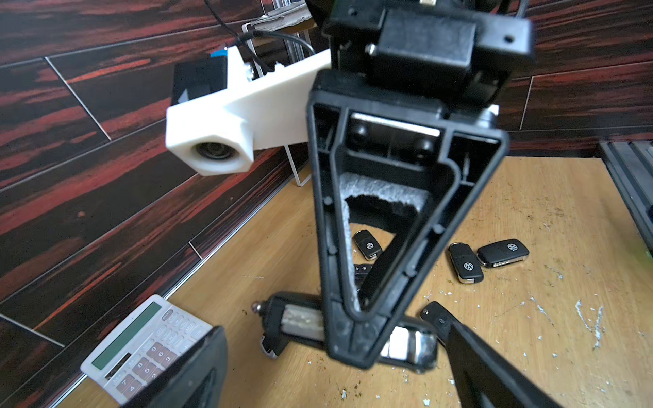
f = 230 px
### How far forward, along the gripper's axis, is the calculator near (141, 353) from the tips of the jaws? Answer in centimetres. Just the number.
15.0

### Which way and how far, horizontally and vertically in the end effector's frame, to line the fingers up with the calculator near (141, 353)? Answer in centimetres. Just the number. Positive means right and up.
(-28.9, -25.0)

